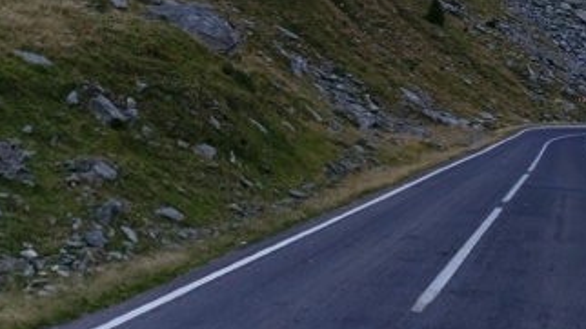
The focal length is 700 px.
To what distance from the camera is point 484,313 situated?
812 centimetres

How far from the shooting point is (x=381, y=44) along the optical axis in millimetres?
37800

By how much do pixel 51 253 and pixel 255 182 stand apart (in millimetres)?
6175

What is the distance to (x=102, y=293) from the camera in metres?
9.11

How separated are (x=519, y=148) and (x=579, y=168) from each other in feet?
20.8

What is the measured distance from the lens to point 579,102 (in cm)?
4832

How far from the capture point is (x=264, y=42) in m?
28.6

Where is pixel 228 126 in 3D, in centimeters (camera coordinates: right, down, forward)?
(-151, -94, 1726)

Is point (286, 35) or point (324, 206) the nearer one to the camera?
point (324, 206)

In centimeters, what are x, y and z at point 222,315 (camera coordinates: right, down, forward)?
(-75, 168, 822)

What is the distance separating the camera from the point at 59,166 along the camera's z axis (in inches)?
483

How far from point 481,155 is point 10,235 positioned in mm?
19889

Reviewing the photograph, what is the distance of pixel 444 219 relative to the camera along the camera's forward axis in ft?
45.7

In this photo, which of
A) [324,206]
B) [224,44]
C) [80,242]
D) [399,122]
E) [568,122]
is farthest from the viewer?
[568,122]

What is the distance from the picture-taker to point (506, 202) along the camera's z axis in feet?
52.6

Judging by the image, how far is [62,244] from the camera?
10.6 meters

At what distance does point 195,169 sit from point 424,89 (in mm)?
23520

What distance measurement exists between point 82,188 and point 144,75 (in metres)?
5.16

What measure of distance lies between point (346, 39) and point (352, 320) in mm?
28398

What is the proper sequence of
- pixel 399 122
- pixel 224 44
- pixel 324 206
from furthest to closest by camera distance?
pixel 399 122
pixel 224 44
pixel 324 206

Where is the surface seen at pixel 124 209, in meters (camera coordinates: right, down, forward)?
(-2.69, 0.72, 12.06)

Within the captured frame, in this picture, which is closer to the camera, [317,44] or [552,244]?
[552,244]
